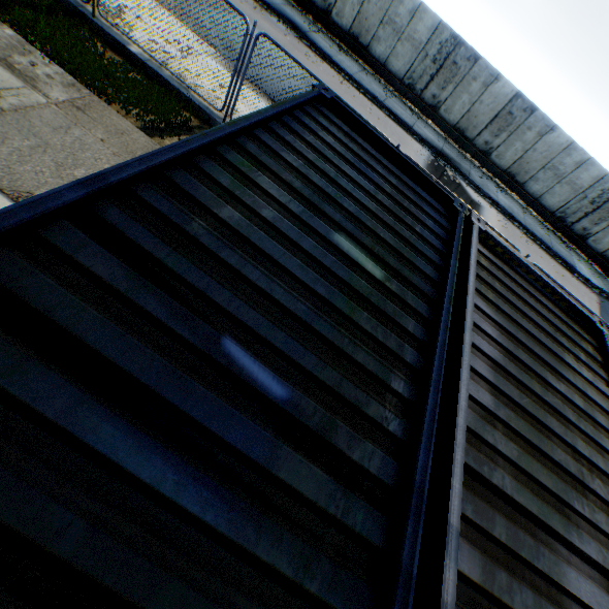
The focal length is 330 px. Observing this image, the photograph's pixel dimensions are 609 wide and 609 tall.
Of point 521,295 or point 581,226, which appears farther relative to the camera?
point 581,226

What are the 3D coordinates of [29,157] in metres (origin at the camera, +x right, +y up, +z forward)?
(-4.22, 2.26, 5.19)

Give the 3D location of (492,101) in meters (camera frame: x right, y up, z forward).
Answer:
(9.42, 10.14, 16.20)

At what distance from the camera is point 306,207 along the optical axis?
9.51 feet

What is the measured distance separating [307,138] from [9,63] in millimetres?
6296

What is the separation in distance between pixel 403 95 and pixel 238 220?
1936 cm

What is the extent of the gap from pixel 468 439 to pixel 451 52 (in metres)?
19.7

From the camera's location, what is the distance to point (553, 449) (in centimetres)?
273

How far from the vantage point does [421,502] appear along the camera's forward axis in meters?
1.75

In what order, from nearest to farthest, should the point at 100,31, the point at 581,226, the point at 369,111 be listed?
the point at 100,31
the point at 369,111
the point at 581,226

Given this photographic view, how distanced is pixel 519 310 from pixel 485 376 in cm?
156

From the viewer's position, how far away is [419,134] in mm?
15779

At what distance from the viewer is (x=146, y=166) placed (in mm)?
2079

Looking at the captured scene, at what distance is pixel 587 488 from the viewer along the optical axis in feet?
8.81

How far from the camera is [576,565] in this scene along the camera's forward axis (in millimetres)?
2200

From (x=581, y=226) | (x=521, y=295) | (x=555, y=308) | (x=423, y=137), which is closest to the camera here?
(x=521, y=295)

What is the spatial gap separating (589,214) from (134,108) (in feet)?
70.8

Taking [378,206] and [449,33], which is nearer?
[378,206]

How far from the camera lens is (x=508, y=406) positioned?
9.12 ft

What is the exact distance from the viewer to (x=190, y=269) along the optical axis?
6.45 ft

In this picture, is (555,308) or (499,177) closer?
(555,308)

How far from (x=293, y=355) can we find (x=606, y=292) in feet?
73.0

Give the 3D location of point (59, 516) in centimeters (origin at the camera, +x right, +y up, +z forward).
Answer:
(-85, -74, 118)
